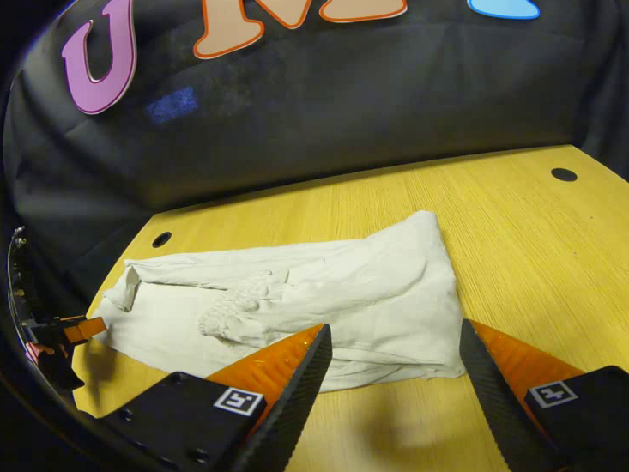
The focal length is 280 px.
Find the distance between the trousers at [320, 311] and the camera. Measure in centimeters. 24.7
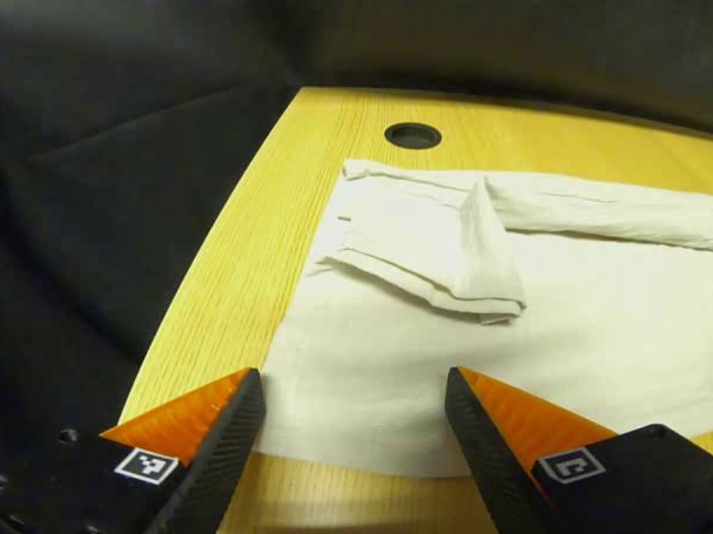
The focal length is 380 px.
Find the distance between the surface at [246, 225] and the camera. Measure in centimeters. 23.4
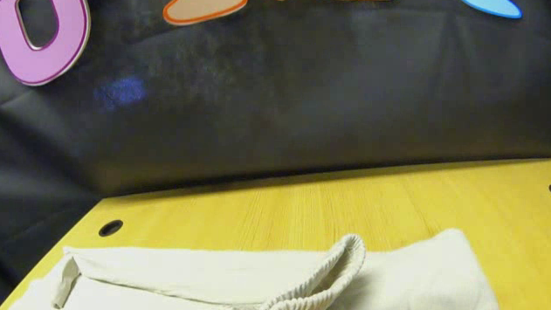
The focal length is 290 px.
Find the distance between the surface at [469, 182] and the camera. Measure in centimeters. 41.2
